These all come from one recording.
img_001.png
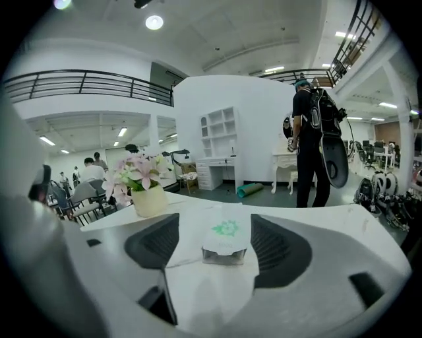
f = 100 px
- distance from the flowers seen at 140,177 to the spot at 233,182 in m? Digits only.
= 2.61
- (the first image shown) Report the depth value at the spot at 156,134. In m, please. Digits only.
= 2.90
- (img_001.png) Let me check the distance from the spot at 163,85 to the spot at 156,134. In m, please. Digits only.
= 3.49
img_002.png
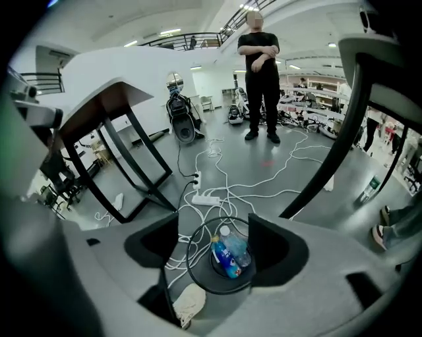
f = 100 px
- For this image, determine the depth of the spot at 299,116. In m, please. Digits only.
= 2.20
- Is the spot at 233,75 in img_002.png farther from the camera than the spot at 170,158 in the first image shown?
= yes
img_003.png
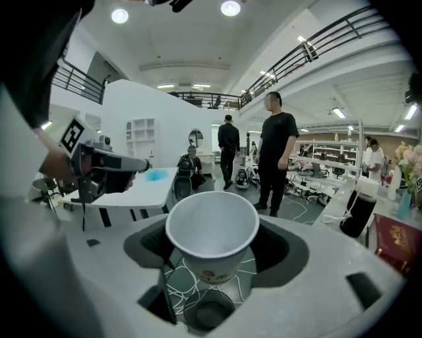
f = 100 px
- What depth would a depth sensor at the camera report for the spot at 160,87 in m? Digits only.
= 5.72
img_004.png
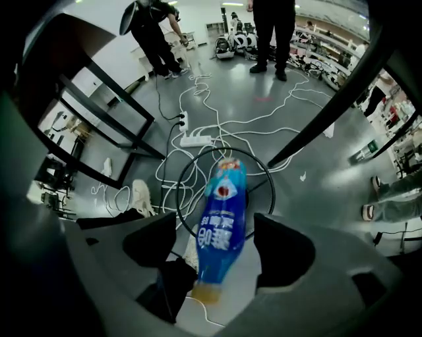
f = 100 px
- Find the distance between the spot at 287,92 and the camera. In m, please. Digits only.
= 0.70
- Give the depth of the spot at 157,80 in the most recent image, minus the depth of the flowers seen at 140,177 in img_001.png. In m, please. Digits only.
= 1.14
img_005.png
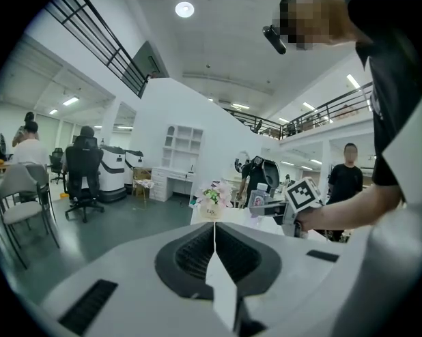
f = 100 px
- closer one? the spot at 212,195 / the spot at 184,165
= spot at 212,195
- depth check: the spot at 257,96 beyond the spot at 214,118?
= yes
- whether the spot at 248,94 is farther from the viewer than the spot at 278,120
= no
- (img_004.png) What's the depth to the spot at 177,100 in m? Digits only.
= 0.89
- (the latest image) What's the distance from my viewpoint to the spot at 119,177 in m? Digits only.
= 1.79
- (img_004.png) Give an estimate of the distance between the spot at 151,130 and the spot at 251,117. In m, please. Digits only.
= 0.81
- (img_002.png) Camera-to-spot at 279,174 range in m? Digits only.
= 0.75
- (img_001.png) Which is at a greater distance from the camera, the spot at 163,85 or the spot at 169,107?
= spot at 163,85
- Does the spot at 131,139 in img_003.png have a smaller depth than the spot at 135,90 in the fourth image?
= no
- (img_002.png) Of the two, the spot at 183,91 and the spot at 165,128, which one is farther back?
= spot at 165,128
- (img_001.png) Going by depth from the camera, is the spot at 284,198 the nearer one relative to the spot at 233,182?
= yes
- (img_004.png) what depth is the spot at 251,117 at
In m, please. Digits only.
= 0.63
